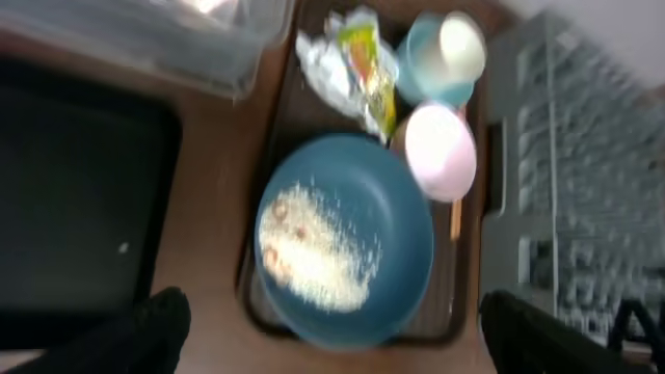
Camera distance of pixel column 445, row 148? Use centimeters.
Answer:
43.1 centimeters.
Camera distance of the black tray located at column 72, row 197? Use centimeters.
Answer:
25.8 centimeters.
Please report the distance between the lens and pixel column 75, row 62. Use centimeters.
Answer:
27.4 centimeters.
Where along the depth axis is pixel column 530, row 39, counting from the camera? Use centimeters.
Answer:
49.8 centimeters.
